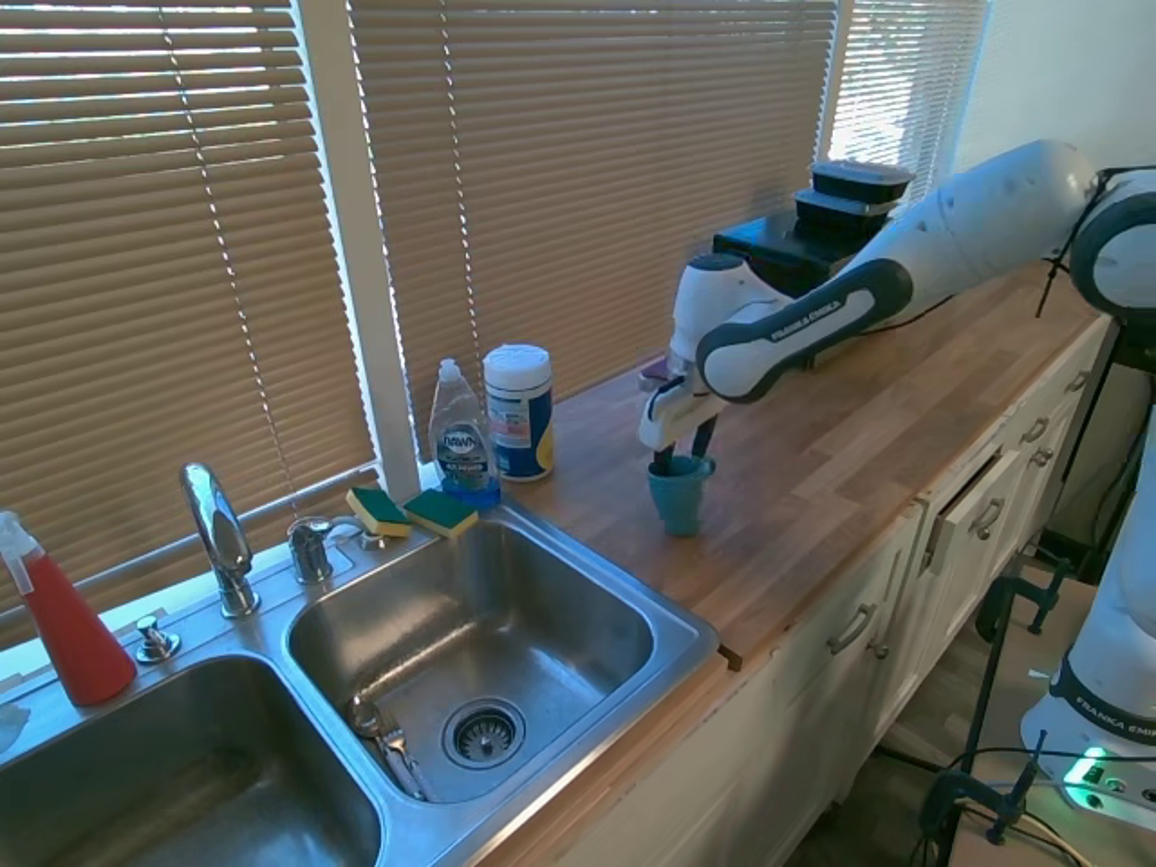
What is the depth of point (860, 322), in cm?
74.4
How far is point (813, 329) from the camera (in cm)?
76.9
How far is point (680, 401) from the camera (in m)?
0.97
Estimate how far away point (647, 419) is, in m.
0.98
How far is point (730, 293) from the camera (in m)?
0.90
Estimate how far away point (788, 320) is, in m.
0.78
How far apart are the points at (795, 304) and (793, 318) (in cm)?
1.6
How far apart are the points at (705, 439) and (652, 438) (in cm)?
15.8
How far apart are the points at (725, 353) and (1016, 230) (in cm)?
29.8
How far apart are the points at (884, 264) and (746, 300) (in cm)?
20.5
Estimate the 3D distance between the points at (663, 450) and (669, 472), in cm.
4.5
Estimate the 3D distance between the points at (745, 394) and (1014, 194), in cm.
32.0
